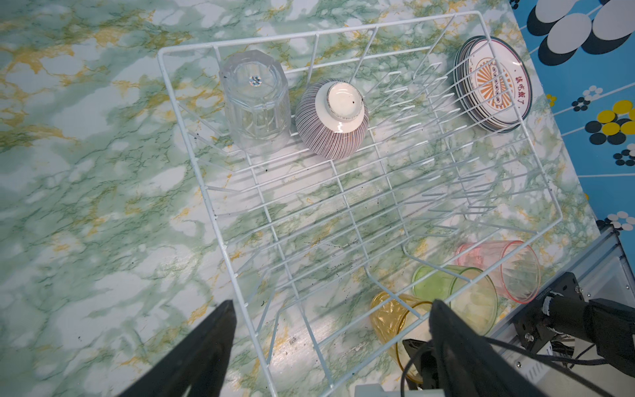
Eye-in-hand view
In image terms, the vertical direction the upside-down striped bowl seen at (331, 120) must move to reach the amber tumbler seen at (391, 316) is down.
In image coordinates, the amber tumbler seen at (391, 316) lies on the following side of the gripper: right.
